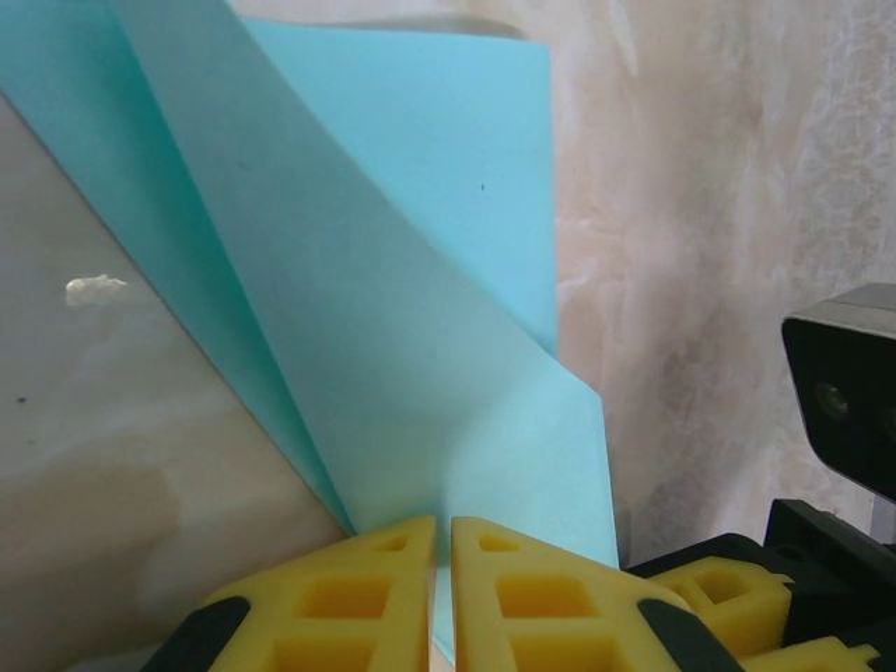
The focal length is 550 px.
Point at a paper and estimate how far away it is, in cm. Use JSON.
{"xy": [350, 234], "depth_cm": 7.4}
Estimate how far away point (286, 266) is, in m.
0.069
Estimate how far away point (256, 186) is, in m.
0.065
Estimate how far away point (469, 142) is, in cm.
8.9
